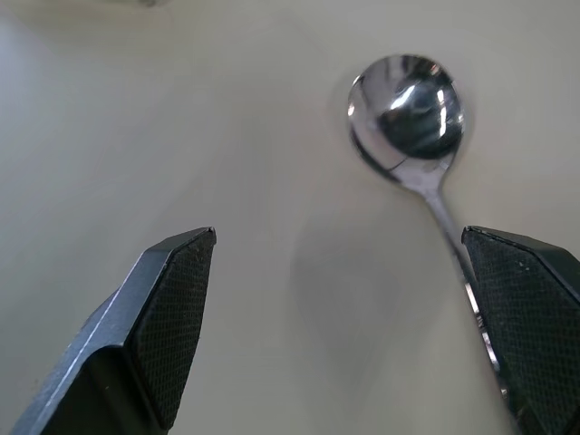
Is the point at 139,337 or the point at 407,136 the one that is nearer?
the point at 139,337

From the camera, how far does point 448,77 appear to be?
14.9 centimetres

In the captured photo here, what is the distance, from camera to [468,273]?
113 mm

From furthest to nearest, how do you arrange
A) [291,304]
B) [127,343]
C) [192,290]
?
[291,304]
[192,290]
[127,343]

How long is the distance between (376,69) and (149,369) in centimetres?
14.7

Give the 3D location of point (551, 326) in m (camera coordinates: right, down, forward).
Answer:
(0.050, 0.021, 0.067)

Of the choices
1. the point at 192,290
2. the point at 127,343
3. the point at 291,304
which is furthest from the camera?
the point at 291,304

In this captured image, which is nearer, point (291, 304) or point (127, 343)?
point (127, 343)

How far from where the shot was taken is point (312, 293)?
122mm

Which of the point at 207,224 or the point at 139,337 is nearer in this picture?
the point at 139,337

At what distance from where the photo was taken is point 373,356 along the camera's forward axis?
0.346ft

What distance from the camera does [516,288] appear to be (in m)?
0.078

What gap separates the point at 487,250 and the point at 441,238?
32 mm

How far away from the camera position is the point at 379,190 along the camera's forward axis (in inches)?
5.41

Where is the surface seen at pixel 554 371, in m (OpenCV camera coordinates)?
(0.050, 0.029, 0.066)

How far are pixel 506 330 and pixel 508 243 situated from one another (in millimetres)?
20

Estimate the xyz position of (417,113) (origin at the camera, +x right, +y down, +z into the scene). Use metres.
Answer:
(0.053, -0.042, 0.144)

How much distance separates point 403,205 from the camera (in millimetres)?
133

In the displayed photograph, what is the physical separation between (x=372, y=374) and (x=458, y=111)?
0.352 feet

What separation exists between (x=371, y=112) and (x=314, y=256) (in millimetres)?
66

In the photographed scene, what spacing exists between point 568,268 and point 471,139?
8.3 cm

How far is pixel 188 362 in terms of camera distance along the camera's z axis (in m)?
0.078

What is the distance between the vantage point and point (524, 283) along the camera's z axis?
7.5 cm
